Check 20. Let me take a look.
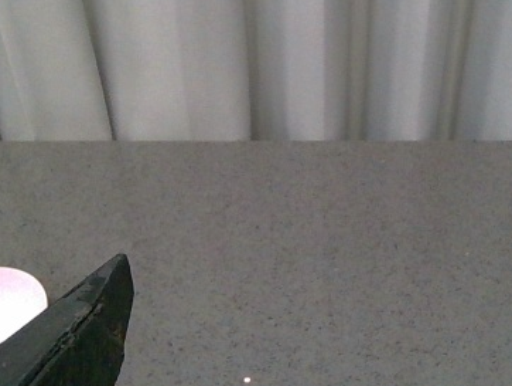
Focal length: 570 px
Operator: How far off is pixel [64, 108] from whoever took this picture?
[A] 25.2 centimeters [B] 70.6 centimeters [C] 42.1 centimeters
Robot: B
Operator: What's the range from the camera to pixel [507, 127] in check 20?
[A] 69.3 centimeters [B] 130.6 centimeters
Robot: A
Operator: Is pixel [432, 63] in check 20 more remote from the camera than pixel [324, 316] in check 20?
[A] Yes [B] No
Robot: A
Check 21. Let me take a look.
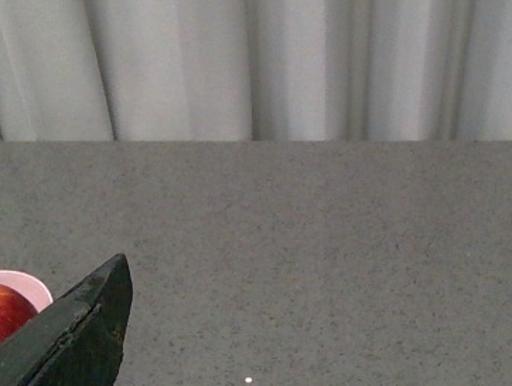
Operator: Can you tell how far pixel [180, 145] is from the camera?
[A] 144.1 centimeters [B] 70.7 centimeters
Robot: B
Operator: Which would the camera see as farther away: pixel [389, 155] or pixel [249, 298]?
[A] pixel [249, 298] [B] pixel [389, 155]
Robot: B
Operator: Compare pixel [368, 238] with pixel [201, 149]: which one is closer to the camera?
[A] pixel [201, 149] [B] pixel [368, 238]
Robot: B
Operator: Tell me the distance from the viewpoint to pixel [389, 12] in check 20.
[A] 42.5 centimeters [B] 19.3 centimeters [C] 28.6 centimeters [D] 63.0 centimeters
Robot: D
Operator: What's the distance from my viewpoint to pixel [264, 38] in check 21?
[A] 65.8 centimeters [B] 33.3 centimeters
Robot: A
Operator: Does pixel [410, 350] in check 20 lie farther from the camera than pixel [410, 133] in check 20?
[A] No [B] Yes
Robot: A
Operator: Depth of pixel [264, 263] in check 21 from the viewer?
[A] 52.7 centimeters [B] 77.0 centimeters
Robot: A
